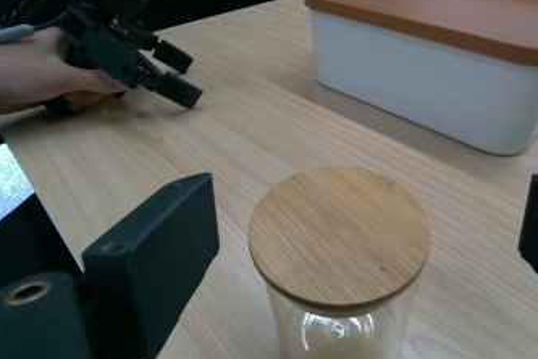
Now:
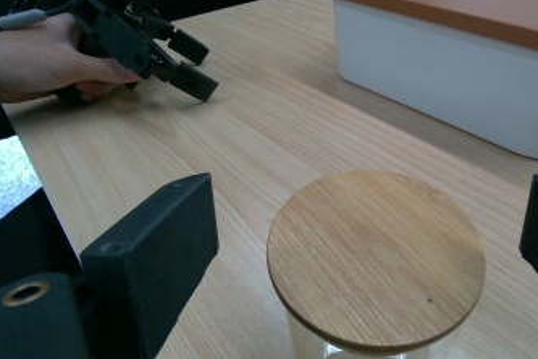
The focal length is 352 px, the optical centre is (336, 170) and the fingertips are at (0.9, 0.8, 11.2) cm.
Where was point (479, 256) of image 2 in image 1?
[425, 233]
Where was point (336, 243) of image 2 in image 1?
[307, 227]
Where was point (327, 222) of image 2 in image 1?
[299, 210]
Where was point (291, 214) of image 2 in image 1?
[269, 205]
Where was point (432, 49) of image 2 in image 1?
[402, 56]
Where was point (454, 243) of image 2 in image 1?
[406, 223]
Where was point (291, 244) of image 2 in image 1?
[269, 229]
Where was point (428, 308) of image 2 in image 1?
[381, 274]
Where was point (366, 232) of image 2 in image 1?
[332, 217]
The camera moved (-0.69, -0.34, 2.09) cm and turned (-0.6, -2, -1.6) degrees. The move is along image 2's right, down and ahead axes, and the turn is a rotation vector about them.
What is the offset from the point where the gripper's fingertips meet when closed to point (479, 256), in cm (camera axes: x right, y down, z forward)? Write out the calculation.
Match in image 1: (425, 233)
Lens distortion: small
With the camera's turn undone = (425, 233) rotated by (0.6, 2, 1.6) degrees = (436, 232)
Parallax in x = 436 − 479 = -43 px
Pixels from centre = 436 − 336 = 100 px
Depth = (focal length × move right − pixels from centre × move ahead) / parallax = (352 × (-0.69) − 100 × 2.09) / (-43) = (-242.88 − 209) / (-43) = -451.88 / (-43) = 10.5 cm
Right of the camera = (x − centre x) × depth / focal length = (479 − 336) × 10.5 / 352 = 4.3 cm
Down from the camera = (y − centre y) × depth / focal length = (256 − 170) × 10.5 / 352 = 2.6 cm
Offset = (right, down, depth) − fingertips = (4.3, 2.6, 10.5) − (0.9, 0.8, 11.2) = (3.4, 1.8, -0.7) cm
Between the fingers? maybe
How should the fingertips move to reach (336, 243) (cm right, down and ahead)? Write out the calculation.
Match in image 1: (307, 227)
Lens distortion: small
With the camera's turn undone = (307, 227) rotated by (0.6, 2, 1.6) degrees = (318, 222)
Parallax in y = 222 − 243 = -21 px
Pixels from centre = 222 − 170 = 52 px
Depth = (focal length × move down − pixels from centre × move ahead) / parallax = (352 × (-0.34) − 52 × 2.09) / (-21) = (-119.68 − 108.68) / (-21) = -228.36 / (-21) = 10.9 cm
Right of the camera = (x − centre x) × depth / focal length = (336 − 336) × 10.9 / 352 = 0.0 cm
Down from the camera = (y − centre y) × depth / focal length = (243 − 170) × 10.9 / 352 = 2.3 cm
Offset = (right, down, depth) − fingertips = (0.0, 2.3, 10.9) − (0.9, 0.8, 11.2) = (-0.9, 1.5, -0.3) cm
Between the fingers? maybe
